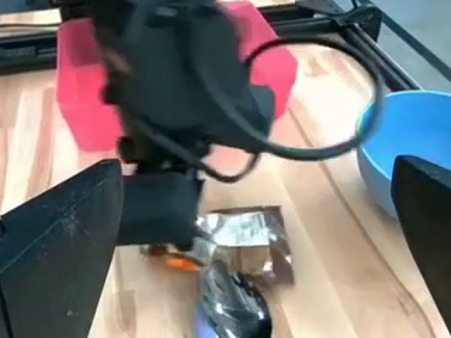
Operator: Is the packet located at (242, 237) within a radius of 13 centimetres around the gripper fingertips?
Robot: no
